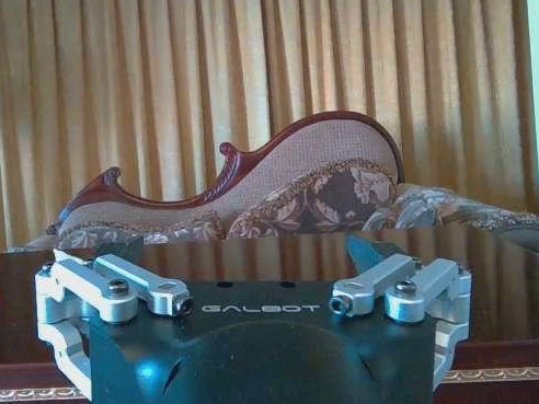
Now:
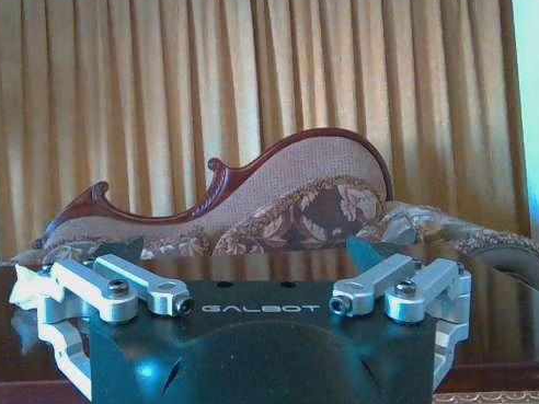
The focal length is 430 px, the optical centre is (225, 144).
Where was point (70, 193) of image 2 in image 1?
[81, 179]
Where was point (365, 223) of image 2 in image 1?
[378, 206]
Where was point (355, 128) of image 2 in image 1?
[365, 111]
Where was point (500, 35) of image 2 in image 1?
[511, 15]
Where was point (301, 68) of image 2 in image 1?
[310, 51]
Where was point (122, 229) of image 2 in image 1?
[135, 214]
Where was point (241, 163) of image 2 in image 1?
[251, 147]
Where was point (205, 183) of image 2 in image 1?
[215, 167]
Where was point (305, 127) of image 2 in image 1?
[314, 110]
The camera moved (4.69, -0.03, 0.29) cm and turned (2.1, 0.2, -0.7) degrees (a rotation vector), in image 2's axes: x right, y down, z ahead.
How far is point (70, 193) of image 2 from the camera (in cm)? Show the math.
In image 1: (81, 179)
Lens distortion: small
Without the rotation = (81, 179) rotated by (-2.1, -0.2, 0.7) degrees = (78, 193)
Shift in x = 78 - 70 = 8 px, too small to triangulate
Depth by eye ≈ 261.0 cm
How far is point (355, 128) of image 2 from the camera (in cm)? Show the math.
In image 1: (365, 111)
Lens distortion: small
Without the rotation = (365, 111) rotated by (-2.1, -0.2, 0.7) degrees = (363, 129)
Shift in x = 363 - 355 = 8 px, too small to triangulate
Depth by eye ≈ 256.9 cm
